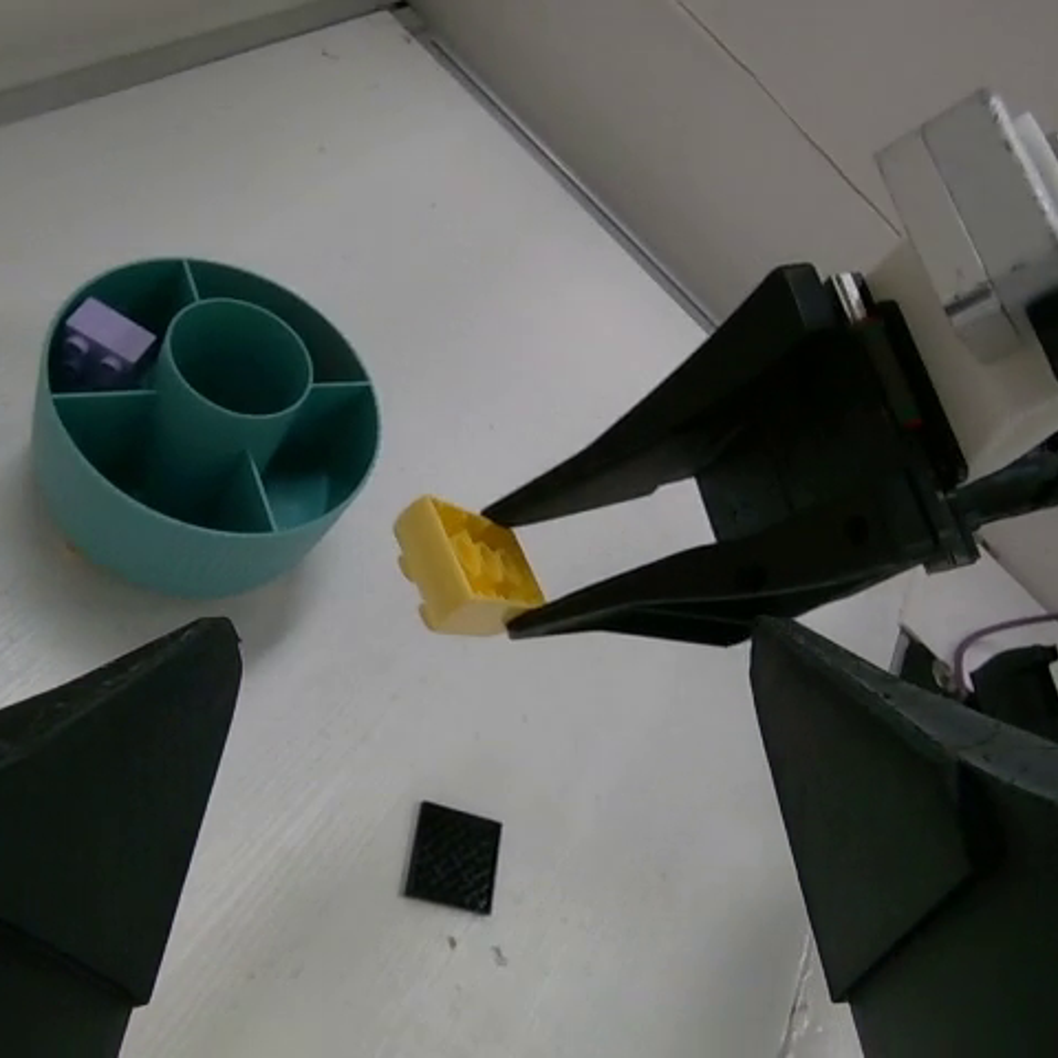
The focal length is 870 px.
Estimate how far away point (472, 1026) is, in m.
0.414
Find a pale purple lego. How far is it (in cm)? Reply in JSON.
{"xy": [102, 351], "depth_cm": 36.8}
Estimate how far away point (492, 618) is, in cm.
24.7
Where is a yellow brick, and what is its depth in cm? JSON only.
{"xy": [463, 560], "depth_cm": 23.4}
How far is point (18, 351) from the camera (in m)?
0.441
